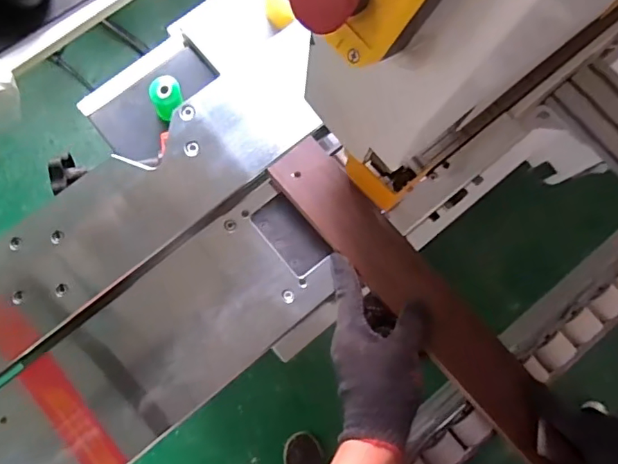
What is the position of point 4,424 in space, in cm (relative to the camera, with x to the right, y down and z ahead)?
(-29.0, 18.3, 47.9)

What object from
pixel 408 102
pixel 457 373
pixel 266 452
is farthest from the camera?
pixel 266 452

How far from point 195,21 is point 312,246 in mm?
601

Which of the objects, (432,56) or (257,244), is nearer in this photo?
(432,56)

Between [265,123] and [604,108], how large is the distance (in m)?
0.496

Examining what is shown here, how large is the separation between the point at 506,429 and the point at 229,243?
0.313 meters

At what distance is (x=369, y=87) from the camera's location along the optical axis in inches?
15.48

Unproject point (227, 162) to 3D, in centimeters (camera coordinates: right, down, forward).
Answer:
(-8.5, -7.1, 53.7)

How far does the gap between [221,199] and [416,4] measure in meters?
0.309

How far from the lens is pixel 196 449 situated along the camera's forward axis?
1.283 metres

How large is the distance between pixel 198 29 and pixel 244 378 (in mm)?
858

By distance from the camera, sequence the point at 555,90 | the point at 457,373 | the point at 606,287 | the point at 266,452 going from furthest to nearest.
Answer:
the point at 266,452
the point at 555,90
the point at 606,287
the point at 457,373

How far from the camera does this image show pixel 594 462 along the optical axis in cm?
45.9

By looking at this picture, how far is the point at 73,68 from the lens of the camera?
1511mm

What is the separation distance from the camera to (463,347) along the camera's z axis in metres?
0.501

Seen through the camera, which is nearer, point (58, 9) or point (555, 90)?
point (58, 9)

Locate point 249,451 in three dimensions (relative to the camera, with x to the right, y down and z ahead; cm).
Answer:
(-15.5, 56.2, 131.3)

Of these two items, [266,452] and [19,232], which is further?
[266,452]

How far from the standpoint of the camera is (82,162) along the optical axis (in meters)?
1.649

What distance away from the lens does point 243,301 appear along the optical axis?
1.693ft

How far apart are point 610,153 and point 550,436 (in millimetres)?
445

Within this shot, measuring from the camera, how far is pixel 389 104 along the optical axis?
1.271 ft

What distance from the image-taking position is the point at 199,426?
1295 mm
